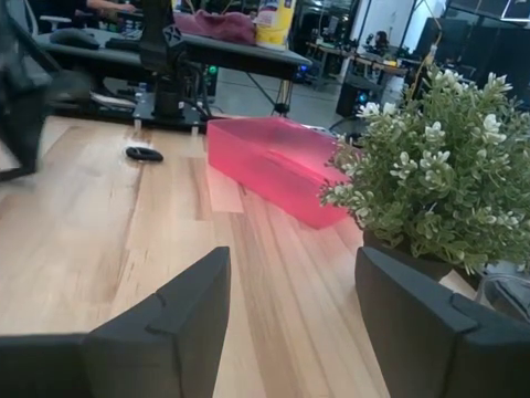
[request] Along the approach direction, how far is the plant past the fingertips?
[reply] 124 mm.
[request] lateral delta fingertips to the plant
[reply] I'd say 115 mm to the right.
